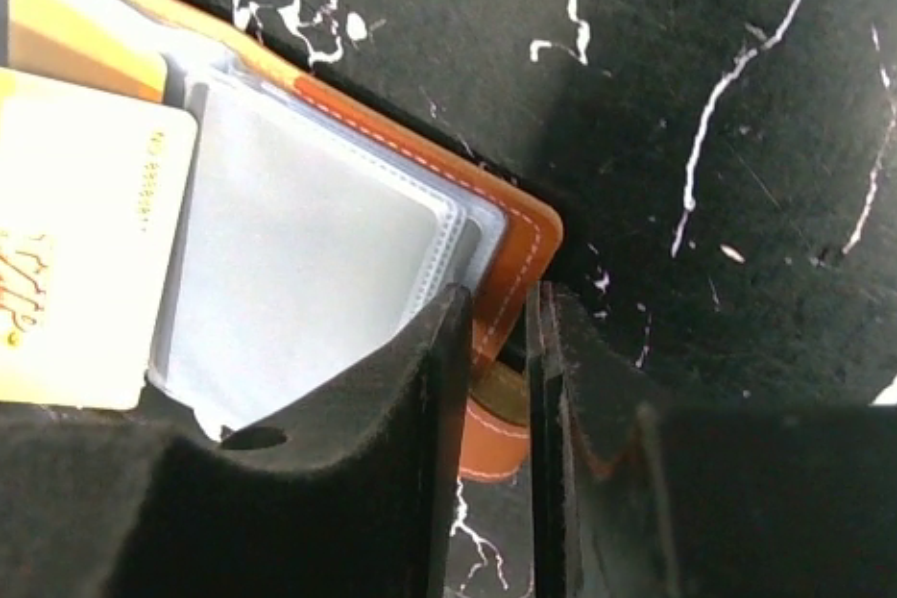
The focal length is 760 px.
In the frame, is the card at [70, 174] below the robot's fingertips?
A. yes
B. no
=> B
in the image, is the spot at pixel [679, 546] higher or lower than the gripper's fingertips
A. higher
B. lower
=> B
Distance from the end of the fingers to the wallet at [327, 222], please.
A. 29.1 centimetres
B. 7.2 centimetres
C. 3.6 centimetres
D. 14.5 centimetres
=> C
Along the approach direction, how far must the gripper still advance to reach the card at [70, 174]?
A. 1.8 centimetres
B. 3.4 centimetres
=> A
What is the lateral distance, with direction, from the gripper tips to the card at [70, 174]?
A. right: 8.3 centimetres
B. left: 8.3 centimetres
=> B
